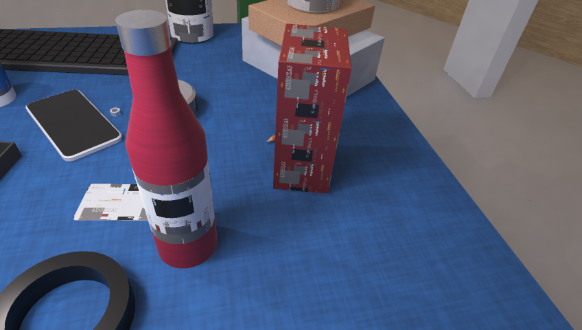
Query: the camera and the phone @ 73,124 more than 100 cm apart? True or false?
Result: False.
Query: In this picture, how far from the camera is the box @ 309,106?
Result: Roughly 36.6 cm.
Query: ok so the bottle @ 166,145 and the card @ 111,203, which one is further away from the camera in this shot
Result: The card.
Query: The card @ 111,203 from the bottle @ 166,145, distance?
Result: Somewhere around 19.5 cm.
Query: Point 476,57 vs point 166,139, which is nearer the lens?
Result: Point 166,139 sits closer.
Query: Say the depth of point 123,201.
Result: Roughly 41.8 cm from the viewpoint.
Query: Which lies at the greater depth: point 577,84 or point 253,13?
Result: That would be point 577,84.
